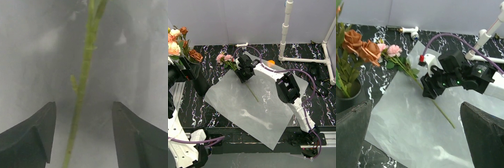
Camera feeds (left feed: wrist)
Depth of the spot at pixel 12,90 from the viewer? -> The spot at pixel 12,90 sits about 155 mm away.
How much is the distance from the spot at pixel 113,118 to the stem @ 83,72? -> Around 37 mm.
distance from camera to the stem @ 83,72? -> About 143 mm from the camera.
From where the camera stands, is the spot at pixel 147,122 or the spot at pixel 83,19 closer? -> Looks like the spot at pixel 147,122.
